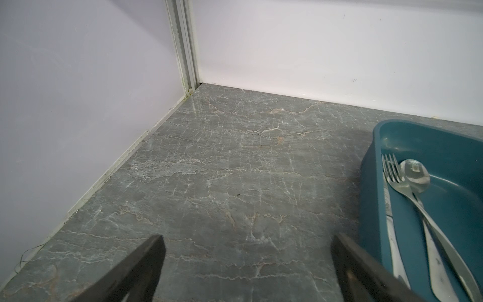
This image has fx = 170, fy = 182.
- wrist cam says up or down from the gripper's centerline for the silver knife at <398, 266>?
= down
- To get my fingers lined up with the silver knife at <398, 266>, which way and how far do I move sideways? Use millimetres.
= 151 to the right
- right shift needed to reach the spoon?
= Yes
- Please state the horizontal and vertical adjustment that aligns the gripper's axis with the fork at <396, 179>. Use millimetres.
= 219 to the right, 58 down
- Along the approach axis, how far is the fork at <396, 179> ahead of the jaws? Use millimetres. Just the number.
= 133
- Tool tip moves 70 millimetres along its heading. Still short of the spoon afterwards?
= Yes
